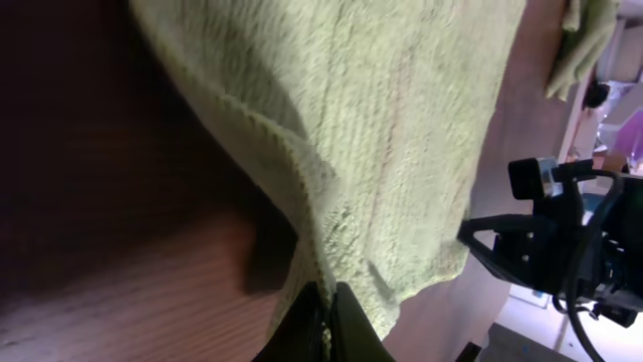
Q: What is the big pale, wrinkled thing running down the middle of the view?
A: It's a piece of cloth, creased and partly lifted.
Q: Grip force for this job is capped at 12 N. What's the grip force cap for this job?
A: 12 N
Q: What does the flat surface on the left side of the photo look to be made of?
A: It looks like dark brown wood.
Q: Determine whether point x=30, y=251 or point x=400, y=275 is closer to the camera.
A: Point x=30, y=251
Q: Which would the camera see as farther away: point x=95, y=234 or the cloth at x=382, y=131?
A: The cloth at x=382, y=131
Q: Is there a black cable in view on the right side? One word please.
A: Yes
